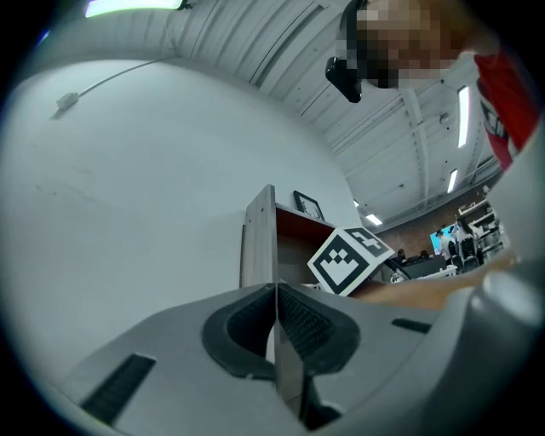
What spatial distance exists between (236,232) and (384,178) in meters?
3.39

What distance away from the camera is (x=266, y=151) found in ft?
1.87

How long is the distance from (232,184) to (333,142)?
6.549 feet

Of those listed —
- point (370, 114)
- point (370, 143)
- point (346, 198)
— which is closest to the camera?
point (346, 198)

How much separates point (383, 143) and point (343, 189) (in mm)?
1738

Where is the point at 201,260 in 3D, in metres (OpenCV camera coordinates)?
(-0.161, 0.096, 0.257)

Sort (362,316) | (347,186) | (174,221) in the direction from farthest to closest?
1. (347,186)
2. (174,221)
3. (362,316)

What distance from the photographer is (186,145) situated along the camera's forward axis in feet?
1.12

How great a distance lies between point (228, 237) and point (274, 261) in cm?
16.6

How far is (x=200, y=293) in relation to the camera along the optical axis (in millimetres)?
227

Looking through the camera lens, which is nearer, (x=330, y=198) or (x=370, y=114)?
(x=330, y=198)

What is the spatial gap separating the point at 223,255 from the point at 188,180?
0.22m

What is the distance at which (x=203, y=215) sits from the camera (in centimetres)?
30.0

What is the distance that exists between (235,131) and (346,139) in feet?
6.27

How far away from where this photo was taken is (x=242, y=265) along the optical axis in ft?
0.97

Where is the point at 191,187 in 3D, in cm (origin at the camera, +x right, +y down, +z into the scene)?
(-22.2, -8.0, 30.7)

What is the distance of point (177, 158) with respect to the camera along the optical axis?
1.015 ft

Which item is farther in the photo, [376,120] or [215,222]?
[376,120]

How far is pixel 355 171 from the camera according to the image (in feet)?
7.24

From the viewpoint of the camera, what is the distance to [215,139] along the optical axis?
0.42 m

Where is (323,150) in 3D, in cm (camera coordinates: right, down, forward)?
(49.2, -66.7, 114.6)

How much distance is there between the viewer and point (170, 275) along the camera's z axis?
0.21m
